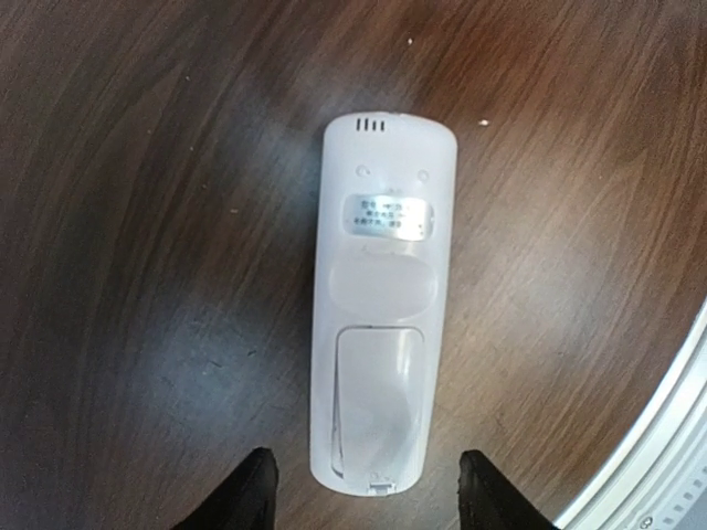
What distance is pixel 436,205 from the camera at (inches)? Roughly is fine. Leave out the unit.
4

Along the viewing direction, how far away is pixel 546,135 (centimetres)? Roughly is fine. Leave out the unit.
13

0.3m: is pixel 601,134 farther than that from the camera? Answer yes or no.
no

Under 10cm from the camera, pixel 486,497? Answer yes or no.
yes

